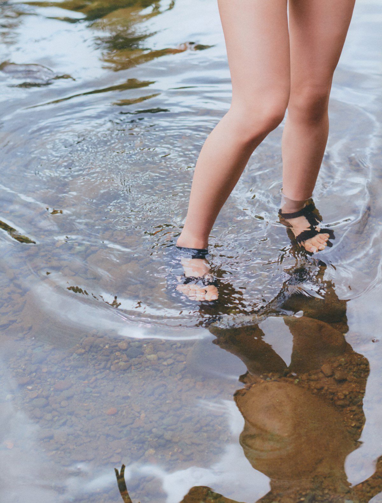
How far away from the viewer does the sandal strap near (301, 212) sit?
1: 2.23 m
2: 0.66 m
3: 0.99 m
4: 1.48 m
4
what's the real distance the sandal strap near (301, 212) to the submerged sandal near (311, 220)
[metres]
0.03 m
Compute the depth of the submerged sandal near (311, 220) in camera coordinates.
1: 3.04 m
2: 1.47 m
2
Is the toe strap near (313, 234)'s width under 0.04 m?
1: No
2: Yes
2
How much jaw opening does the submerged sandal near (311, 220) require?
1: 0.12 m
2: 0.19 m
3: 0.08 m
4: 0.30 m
3
